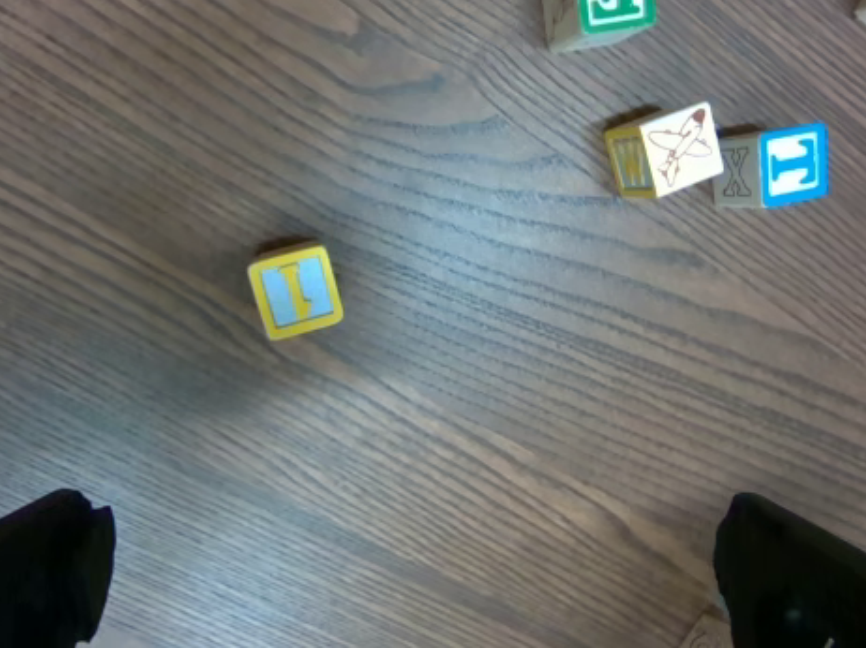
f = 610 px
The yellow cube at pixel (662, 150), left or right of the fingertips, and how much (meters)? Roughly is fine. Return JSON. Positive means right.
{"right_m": 0.11}
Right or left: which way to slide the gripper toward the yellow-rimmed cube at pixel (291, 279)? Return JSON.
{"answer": "left"}
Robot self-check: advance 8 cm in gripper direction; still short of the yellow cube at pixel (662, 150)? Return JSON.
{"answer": true}
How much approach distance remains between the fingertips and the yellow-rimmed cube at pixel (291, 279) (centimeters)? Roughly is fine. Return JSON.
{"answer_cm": 14}
